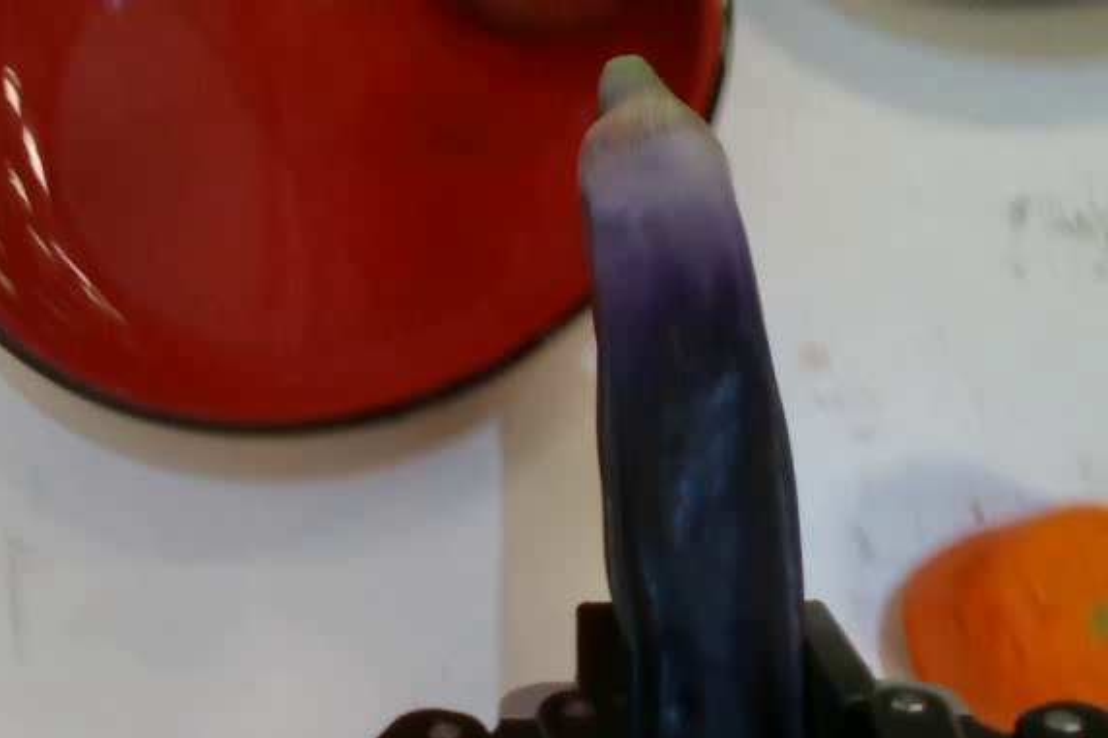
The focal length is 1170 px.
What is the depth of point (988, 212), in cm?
33.6
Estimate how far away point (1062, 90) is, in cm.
34.2
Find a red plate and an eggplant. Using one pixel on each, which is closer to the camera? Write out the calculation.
Red plate: pixel (245, 214), depth ≈ 36.2 cm
Eggplant: pixel (696, 463), depth ≈ 15.3 cm
Depths: 15.3 < 36.2
Closer to the camera: eggplant
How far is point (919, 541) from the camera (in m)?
0.32
